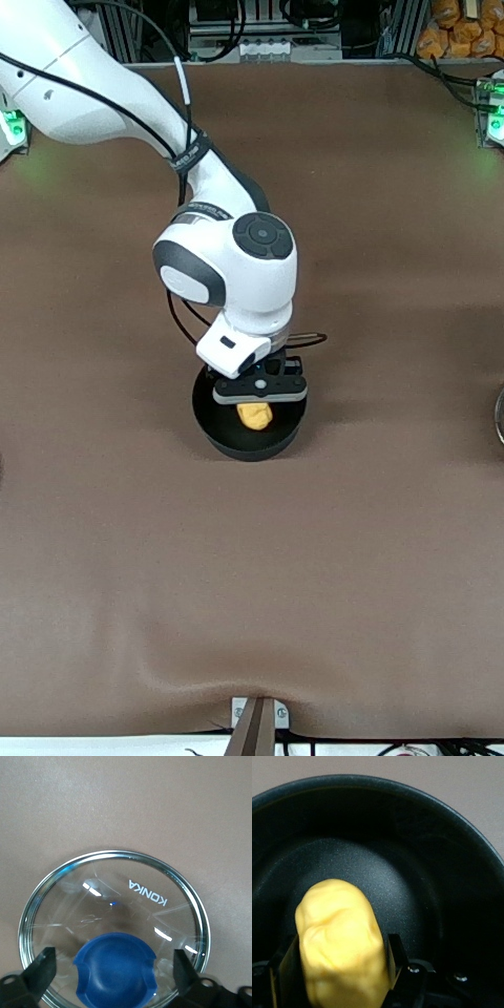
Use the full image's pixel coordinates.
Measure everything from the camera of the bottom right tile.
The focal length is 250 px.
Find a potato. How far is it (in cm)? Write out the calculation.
Pixel: (340, 943)
Endpoints: (299, 952), (382, 938)
Size in pixels = sqrt((382 - 299)**2 + (952 - 938)**2) = 84 px
Physical size ~ 4.6 cm
Depth = focal length * physical size / size in pixels = 250 * 4.6 / 84 = 13.7 cm
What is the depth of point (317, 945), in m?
0.13
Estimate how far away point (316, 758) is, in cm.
20.4
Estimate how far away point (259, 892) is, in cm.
18.5
